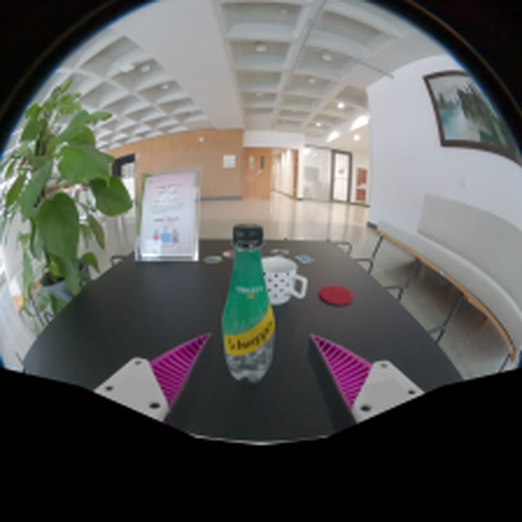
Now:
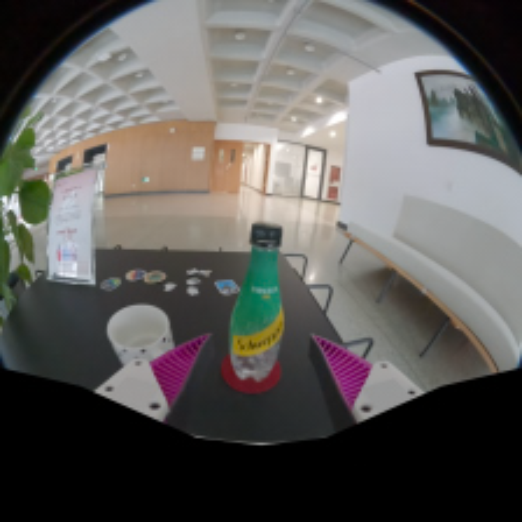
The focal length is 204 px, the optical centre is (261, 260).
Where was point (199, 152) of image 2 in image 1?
[229, 160]
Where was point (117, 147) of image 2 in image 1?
[147, 157]
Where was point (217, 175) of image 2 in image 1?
[249, 182]
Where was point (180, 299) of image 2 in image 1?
hidden
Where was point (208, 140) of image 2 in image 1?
[238, 148]
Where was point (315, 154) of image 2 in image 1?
[342, 158]
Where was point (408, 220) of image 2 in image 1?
[429, 217]
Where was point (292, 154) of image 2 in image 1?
[319, 159]
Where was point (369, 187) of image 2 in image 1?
[394, 188]
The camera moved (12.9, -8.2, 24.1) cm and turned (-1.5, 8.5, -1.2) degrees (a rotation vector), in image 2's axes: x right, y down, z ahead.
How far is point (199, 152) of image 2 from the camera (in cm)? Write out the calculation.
Same point in image 1: (229, 160)
Lens distortion: too large to triangulate
Estimated depth ≈ 638.5 cm
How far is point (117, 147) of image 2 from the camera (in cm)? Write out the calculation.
Same point in image 1: (147, 157)
Lens distortion: too large to triangulate
Estimated depth ≈ 546.1 cm
